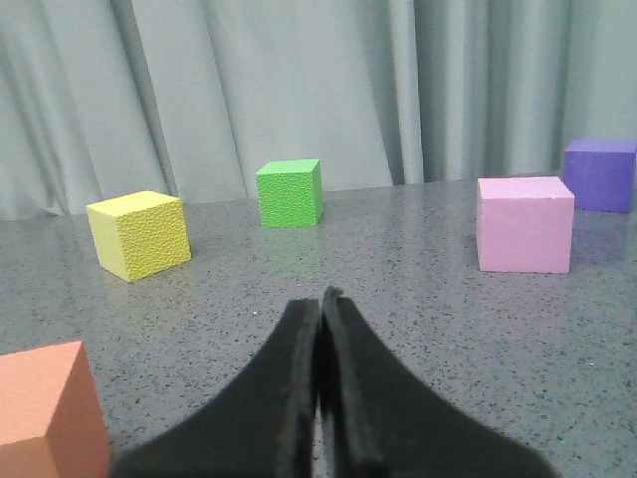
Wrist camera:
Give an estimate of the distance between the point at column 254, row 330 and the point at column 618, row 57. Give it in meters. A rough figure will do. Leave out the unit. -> 0.60
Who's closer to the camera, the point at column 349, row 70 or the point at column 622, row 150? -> point at column 622, row 150
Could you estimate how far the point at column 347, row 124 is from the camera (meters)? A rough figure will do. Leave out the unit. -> 0.63
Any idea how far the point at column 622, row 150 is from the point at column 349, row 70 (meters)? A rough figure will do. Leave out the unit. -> 0.31
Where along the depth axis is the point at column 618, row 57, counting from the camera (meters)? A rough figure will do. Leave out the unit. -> 0.63
